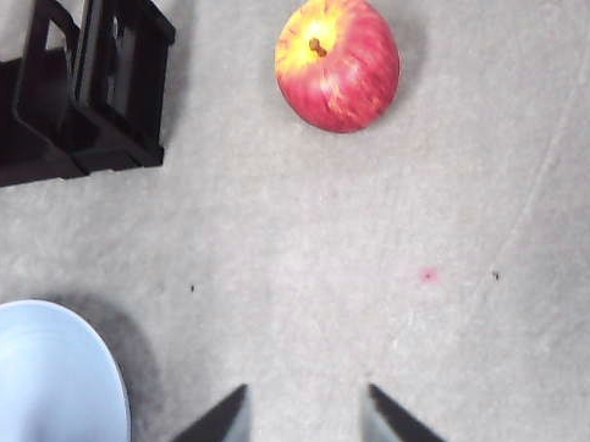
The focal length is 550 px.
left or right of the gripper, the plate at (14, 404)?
Left, that's it.
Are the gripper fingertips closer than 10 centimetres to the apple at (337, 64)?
Nope
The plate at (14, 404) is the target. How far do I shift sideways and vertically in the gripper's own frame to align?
Move 220 millimetres left and 156 millimetres down.
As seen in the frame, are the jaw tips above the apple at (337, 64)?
Nope.
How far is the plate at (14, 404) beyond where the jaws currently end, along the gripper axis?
The plate at (14, 404) is 240 millimetres ahead.
